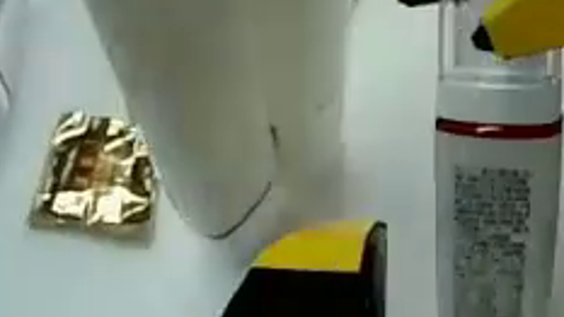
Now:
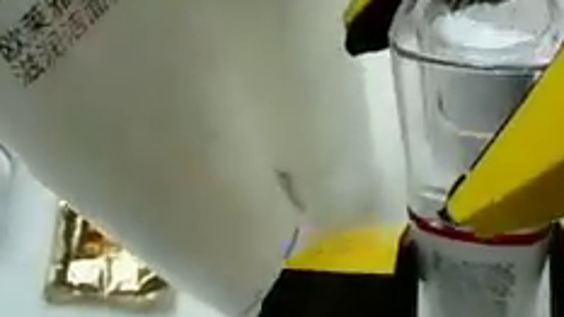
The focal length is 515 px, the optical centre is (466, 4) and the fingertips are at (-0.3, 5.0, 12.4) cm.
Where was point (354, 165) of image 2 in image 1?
[326, 133]
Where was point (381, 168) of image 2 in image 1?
[345, 141]
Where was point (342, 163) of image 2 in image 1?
[317, 129]
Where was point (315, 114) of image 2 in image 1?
[307, 79]
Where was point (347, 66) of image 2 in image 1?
[336, 42]
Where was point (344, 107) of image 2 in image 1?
[328, 78]
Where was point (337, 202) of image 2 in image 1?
[308, 164]
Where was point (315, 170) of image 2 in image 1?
[296, 132]
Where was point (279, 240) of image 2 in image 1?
[259, 185]
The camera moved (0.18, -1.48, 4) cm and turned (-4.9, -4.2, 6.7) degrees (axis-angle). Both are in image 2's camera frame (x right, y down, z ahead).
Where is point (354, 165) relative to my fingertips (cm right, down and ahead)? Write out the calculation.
Same point in image 1: (326, 133)
Lens distortion: small
Without the rotation = (326, 133) rotated by (4.9, 4.2, -6.7) degrees = (381, 98)
Shift in y = 98 - 165 = -67 px
Pixels from centre = 98 - 4 = 94 px
Depth = (focal length * move down - pixels from centre * move ahead) / shift = (515 * (-1.48) - 94 * 4) / (-67) = (-762.2 - 376) / (-67) = -1138.2 / (-67) = 17.0 cm
Right of the camera: about -3.9 cm
Down from the camera: about 5.6 cm
From the fingertips = (right, down, depth) - fingertips = (-3.9, 5.6, 17.0) - (-0.3, 5.0, 12.4) = (-3.6, 0.6, 4.6) cm
Between the fingers? no
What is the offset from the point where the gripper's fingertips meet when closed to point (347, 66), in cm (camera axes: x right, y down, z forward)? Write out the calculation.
Same point in image 1: (336, 42)
Lens distortion: small
Without the rotation = (336, 42) rotated by (4.9, 4.2, -6.7) degrees = (378, 10)
Shift in y = 10 - 66 = -56 px
Pixels from centre = 10 - 4 = 6 px
Depth = (focal length * move down - pixels from centre * move ahead) / shift = (515 * (-1.48) - 6 * 4) / (-56) = (-762.2 - 24) / (-56) = -786.2 / (-56) = 14.0 cm
Right of the camera = (x - centre x) * depth / focal length = (347 - 466) * 14.0 / 515 = -3.2 cm
Down from the camera = (y - centre y) * depth / focal length = (66 - 4) * 14.0 / 515 = 1.7 cm
From the fingertips = (right, down, depth) - fingertips = (-3.2, 1.7, 14.0) - (-0.3, 5.0, 12.4) = (-2.9, -3.3, 1.6) cm
Between the fingers? no
